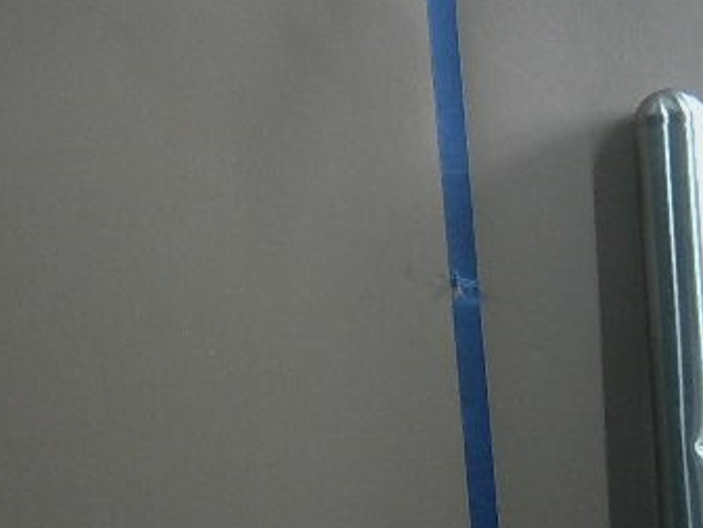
The surface at (392, 30) is at a depth of 33.6 cm.
The camera depth at the surface at (65, 359) is 34.8 cm.
The depth of the surface at (323, 206) is 34.2 cm.
